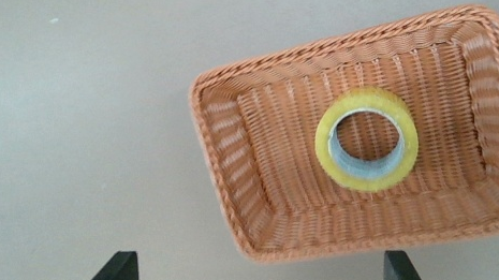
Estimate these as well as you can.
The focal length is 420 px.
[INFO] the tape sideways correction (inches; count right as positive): 4.2
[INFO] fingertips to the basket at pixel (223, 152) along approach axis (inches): 13.3
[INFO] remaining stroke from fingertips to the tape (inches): 13.6
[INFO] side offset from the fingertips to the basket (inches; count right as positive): -2.7
